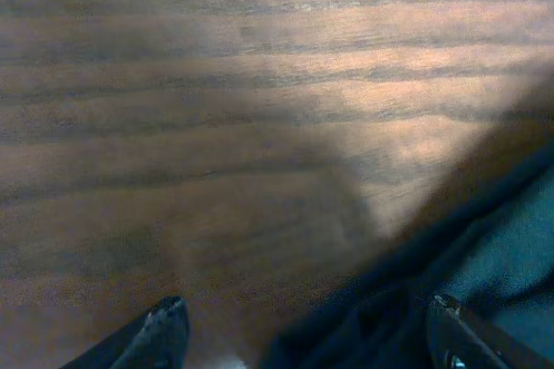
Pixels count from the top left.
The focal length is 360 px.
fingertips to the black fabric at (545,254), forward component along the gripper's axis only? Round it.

3cm

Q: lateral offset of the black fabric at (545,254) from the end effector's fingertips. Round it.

right: 8cm

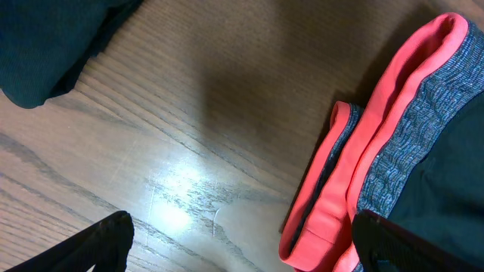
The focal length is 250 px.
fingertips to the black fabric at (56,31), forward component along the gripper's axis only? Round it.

8cm

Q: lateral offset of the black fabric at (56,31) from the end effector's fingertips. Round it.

left: 11cm

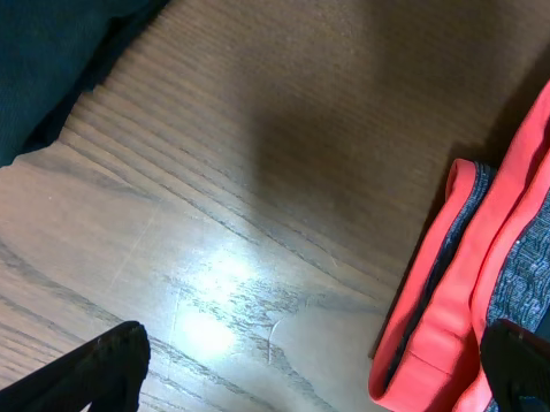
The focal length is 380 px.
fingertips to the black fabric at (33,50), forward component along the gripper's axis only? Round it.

8cm

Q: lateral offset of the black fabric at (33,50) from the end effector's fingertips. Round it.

left: 11cm

